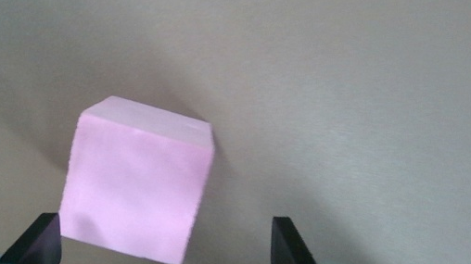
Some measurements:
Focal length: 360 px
- tool tip to the pink block: 4 cm
